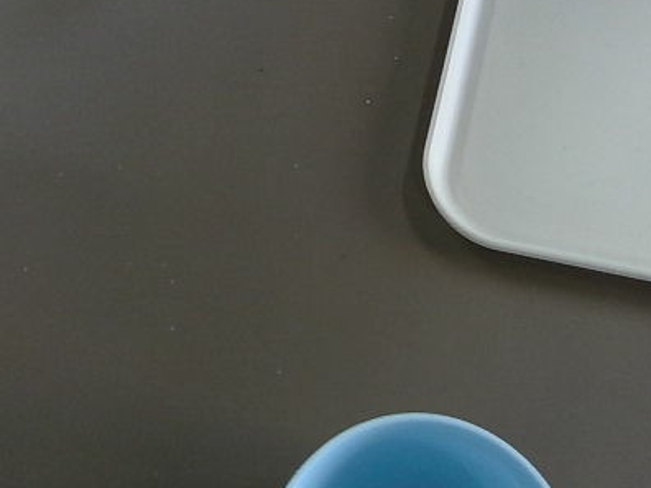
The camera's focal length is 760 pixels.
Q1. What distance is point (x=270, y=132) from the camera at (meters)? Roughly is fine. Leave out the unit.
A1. 0.32

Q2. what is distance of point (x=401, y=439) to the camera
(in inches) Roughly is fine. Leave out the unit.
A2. 8

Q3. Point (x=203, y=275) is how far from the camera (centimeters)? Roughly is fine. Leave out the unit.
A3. 30

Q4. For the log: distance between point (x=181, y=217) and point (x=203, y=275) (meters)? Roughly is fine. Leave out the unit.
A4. 0.03

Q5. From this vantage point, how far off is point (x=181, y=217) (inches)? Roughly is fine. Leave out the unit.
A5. 12

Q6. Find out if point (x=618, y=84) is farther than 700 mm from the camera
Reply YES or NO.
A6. NO

